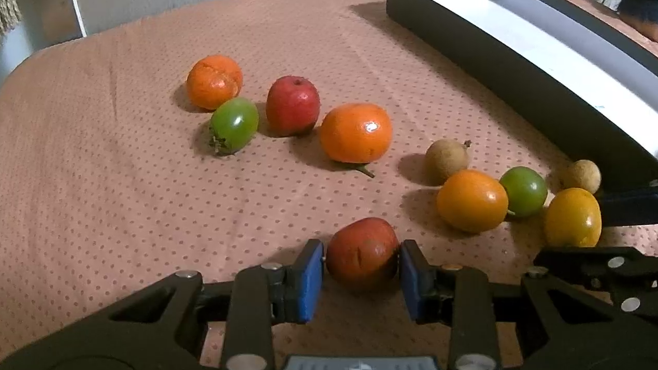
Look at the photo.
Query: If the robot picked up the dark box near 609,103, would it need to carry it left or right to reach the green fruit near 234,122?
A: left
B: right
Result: A
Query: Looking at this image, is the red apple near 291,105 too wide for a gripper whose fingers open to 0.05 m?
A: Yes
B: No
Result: B
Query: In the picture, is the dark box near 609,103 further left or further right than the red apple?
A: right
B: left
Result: A
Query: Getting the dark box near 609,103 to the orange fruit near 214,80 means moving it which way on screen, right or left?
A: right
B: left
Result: B
